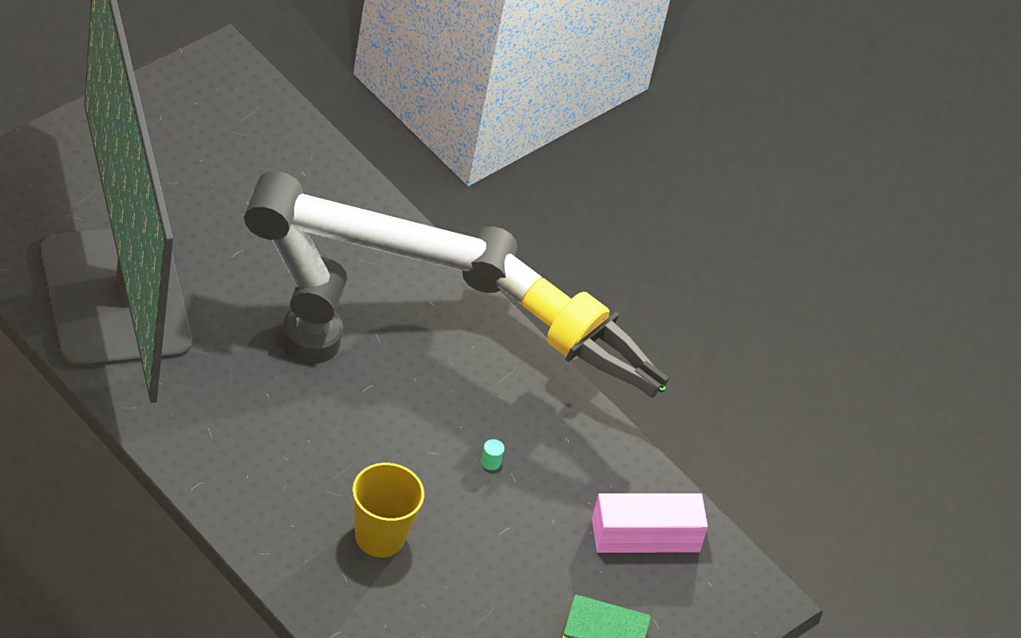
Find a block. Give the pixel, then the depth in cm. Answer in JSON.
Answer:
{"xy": [649, 522], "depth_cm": 422.6}

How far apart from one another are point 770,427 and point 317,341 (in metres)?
1.097

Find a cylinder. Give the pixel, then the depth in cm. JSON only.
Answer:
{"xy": [492, 454], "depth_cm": 429.0}

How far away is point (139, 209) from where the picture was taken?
13.491 feet

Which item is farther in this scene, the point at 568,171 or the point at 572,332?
the point at 568,171

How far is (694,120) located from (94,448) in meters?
1.220

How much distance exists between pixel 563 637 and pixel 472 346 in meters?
0.481

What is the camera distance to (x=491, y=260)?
4.348m

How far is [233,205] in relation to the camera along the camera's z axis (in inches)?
178.63

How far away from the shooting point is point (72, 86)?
548.6 cm

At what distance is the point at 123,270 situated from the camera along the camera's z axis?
168.90 inches

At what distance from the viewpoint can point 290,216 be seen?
13.803ft

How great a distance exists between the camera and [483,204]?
544.8 centimetres

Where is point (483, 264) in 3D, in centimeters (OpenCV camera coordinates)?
(-3.4, -7.0, 434.8)

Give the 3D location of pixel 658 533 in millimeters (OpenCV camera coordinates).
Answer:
(184, 267, 4234)

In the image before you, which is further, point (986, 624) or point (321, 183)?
point (986, 624)

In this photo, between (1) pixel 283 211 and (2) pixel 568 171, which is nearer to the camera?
(1) pixel 283 211

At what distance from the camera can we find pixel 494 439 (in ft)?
14.128

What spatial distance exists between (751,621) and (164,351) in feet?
2.706
